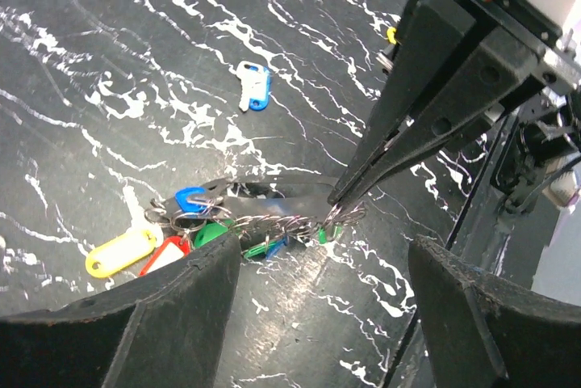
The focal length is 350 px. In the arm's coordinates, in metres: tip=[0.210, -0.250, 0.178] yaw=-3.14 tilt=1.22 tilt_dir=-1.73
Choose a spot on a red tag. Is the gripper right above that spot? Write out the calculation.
Red tag: pixel (174, 248)
Spot straight below the gripper: (246, 273)
Error right in the picture: about -0.058 m
Error up in the picture: about 0.014 m
Picture right, in the arm's axes = (cos(yaw), sin(yaw)) = (cos(-3.14), sin(-3.14)) = (-1.000, -0.002)
Picture up, in the arm's axes = (-sin(yaw), cos(yaw)) = (0.002, -1.000)
Move = error right * picture right + error up * picture up = -0.058 * (-1.000, -0.002) + 0.014 * (0.002, -1.000) = (0.058, -0.014) m
New position = tip + move = (0.210, -0.250) + (0.058, -0.014) = (0.268, -0.264) m
Distance to move = sqrt(0.058^2 + (-0.014)^2) = 0.060 m
Lined up (within 0.02 m)? 0.060 >= 0.02, so no
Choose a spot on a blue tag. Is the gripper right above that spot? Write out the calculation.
Blue tag: pixel (188, 208)
Spot straight below the gripper: (246, 273)
Error right in the picture: about -0.053 m
Error up in the picture: about 0.035 m
Picture right, in the arm's axes = (cos(yaw), sin(yaw)) = (cos(-3.14), sin(-3.14)) = (-1.000, -0.002)
Picture up, in the arm's axes = (-sin(yaw), cos(yaw)) = (0.002, -1.000)
Move = error right * picture right + error up * picture up = -0.053 * (-1.000, -0.002) + 0.035 * (0.002, -1.000) = (0.053, -0.035) m
New position = tip + move = (0.210, -0.250) + (0.053, -0.035) = (0.263, -0.285) m
Distance to move = sqrt(0.053^2 + (-0.035)^2) = 0.064 m
Lined up (within 0.02 m)? 0.064 >= 0.02, so no
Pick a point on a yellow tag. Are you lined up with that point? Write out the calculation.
Yellow tag: pixel (119, 252)
Spot straight below the gripper: (246, 273)
Error right in the picture: about -0.095 m
Error up in the picture: about 0.010 m
Picture right, in the arm's axes = (cos(yaw), sin(yaw)) = (cos(-3.14), sin(-3.14)) = (-1.000, -0.002)
Picture up, in the arm's axes = (-sin(yaw), cos(yaw)) = (0.002, -1.000)
Move = error right * picture right + error up * picture up = -0.095 * (-1.000, -0.002) + 0.010 * (0.002, -1.000) = (0.095, -0.010) m
New position = tip + move = (0.210, -0.250) + (0.095, -0.010) = (0.305, -0.260) m
Distance to move = sqrt(0.095^2 + (-0.010)^2) = 0.096 m
Lined up (within 0.02 m)? 0.096 >= 0.02, so no
